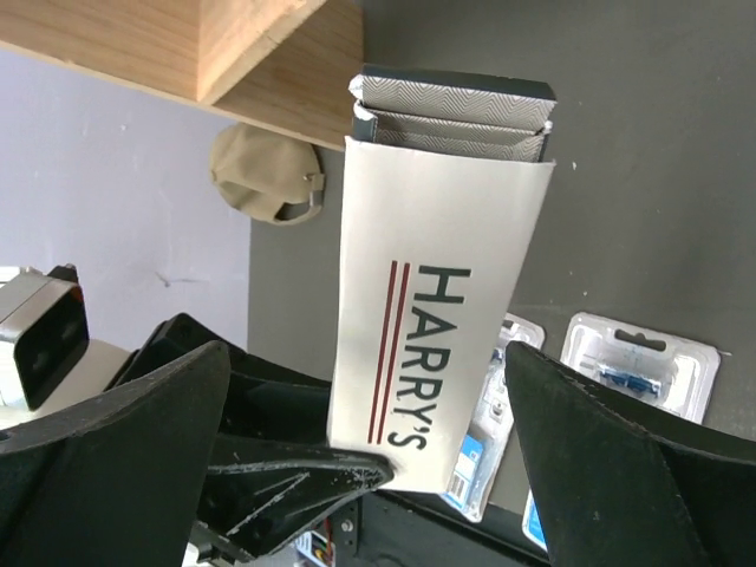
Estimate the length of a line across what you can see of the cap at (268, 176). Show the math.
Real span ≈ 15.9 cm
Edges: (211, 160), (321, 192)
Span in the image = sqrt((321 - 211)^2 + (192 - 160)^2) = 115 px
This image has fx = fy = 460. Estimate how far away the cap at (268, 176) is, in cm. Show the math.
Distance from the camera = focal length * real span / span in the image = 460 * 15.9 / 115 = 63.6 cm
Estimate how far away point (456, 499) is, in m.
0.431
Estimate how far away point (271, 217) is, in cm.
71.5
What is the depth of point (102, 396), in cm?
9.7
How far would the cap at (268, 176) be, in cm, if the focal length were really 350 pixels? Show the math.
Distance from the camera = focal length * real span / span in the image = 350 * 15.9 / 115 = 48.4 cm
